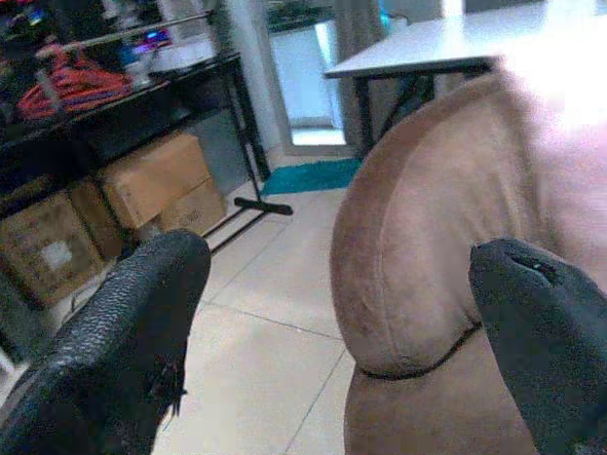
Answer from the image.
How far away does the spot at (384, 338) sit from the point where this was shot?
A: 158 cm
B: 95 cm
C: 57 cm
C
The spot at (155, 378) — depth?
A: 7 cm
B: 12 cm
A
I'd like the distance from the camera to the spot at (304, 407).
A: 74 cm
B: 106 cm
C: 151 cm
B
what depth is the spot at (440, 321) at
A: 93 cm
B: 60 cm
B
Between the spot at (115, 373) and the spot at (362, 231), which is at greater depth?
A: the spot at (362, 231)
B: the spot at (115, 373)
A
